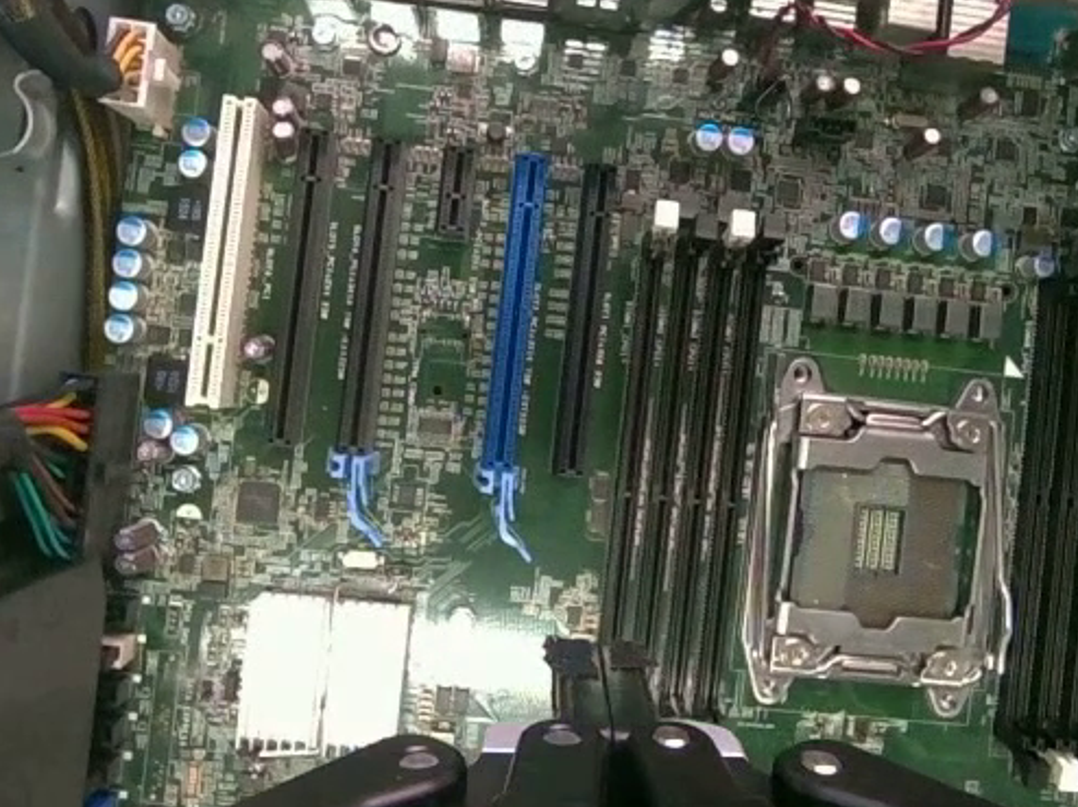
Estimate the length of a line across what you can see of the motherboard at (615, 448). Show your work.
Actual span ≈ 26.3 cm
Edges: (146, 410), (1029, 482)
Apparent span = √((1029 − 146)² + (482 − 410)²) = 886 px
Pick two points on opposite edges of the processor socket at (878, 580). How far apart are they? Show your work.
Actual span ≈ 8.2 cm
Edges: (871, 678), (891, 402)
Apparent span = √((891 − 871)² + (678 − 402)²) = 277 px
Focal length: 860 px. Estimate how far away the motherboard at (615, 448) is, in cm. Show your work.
Distance from the camera = focal length × actual span ÷ apparent span = 860 × 26.3 ÷ 886 = 25.5 cm
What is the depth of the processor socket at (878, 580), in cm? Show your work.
Distance from the camera = focal length × actual span ÷ apparent span = 860 × 8.2 ÷ 277 = 25.5 cm
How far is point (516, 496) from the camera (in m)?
0.251
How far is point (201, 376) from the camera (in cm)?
23.3
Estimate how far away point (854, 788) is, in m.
0.088
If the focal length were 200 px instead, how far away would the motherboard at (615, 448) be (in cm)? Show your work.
Distance from the camera = focal length × actual span ÷ apparent span = 200 × 26.3 ÷ 886 = 5.9 cm
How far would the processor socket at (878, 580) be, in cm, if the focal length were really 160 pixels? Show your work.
Distance from the camera = focal length × actual span ÷ apparent span = 160 × 8.2 ÷ 277 = 4.7 cm
